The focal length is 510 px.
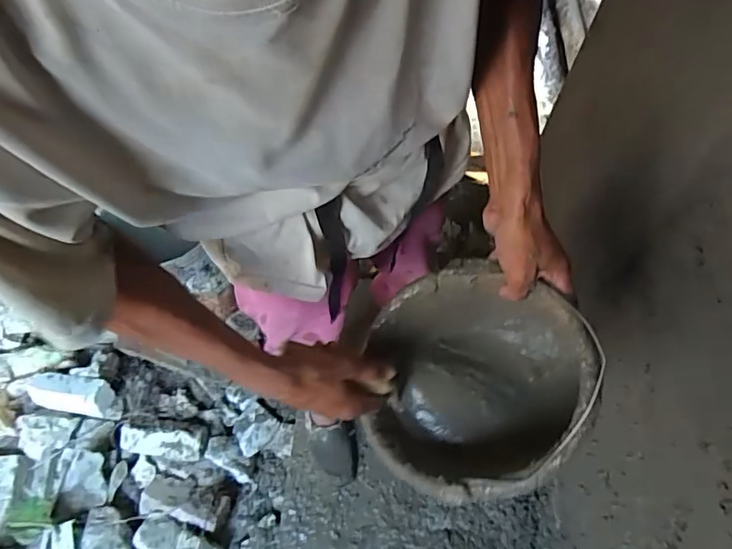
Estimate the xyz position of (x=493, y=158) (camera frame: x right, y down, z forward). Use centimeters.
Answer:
(11.7, -10.7, 47.2)

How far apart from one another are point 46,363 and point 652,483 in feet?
4.763

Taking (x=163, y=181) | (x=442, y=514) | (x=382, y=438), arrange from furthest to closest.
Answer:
(x=442, y=514) > (x=382, y=438) > (x=163, y=181)

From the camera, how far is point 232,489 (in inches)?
51.74

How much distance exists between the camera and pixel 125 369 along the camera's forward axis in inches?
55.63

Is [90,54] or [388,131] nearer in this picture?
[90,54]

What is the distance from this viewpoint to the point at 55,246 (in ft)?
1.053

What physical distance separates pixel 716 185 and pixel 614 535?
555mm

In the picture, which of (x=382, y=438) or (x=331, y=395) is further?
(x=382, y=438)

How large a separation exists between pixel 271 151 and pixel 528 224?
0.244m

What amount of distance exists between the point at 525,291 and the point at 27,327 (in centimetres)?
152.2

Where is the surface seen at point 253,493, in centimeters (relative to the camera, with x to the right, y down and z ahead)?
(-29.1, 56.4, 132.6)

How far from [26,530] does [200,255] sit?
71.2 cm

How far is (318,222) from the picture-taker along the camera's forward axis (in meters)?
0.515

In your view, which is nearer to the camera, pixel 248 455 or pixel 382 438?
pixel 382 438

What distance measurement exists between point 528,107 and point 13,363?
152.2 centimetres

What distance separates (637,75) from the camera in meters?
0.808

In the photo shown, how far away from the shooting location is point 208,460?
4.360 ft

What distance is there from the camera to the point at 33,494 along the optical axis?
4.198 ft

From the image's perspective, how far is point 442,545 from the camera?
117.4 cm

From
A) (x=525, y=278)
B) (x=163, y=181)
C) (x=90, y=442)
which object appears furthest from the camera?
(x=90, y=442)

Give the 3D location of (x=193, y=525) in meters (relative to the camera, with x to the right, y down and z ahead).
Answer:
(-0.404, 0.590, 1.207)

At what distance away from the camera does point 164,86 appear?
9.95 inches
